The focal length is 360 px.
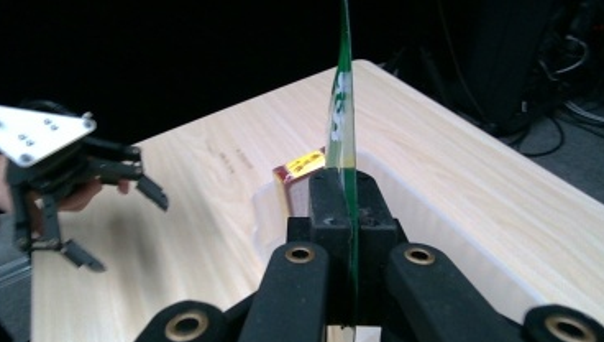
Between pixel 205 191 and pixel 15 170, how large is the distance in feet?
0.704

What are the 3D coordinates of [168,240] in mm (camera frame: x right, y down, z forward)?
(-162, 85, 433)

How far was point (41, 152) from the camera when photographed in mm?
282

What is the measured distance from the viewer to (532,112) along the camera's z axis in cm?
143.6

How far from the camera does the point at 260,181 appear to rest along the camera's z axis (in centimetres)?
48.7

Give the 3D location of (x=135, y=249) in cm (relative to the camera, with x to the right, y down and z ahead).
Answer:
(-20.1, 9.4, 42.9)

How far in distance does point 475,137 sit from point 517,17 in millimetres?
1004

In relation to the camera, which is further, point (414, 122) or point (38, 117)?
point (414, 122)

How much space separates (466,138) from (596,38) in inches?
55.67

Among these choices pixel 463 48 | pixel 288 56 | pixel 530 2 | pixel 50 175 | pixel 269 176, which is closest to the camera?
pixel 50 175

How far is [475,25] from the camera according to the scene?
1.347 meters

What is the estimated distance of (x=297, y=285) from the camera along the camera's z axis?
62 mm

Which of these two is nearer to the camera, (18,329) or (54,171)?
(54,171)

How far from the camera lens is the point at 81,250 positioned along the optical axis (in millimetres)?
309

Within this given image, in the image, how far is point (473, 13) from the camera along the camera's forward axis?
133.2 cm

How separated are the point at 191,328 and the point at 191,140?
0.542 metres

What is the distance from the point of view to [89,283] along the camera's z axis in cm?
40.1
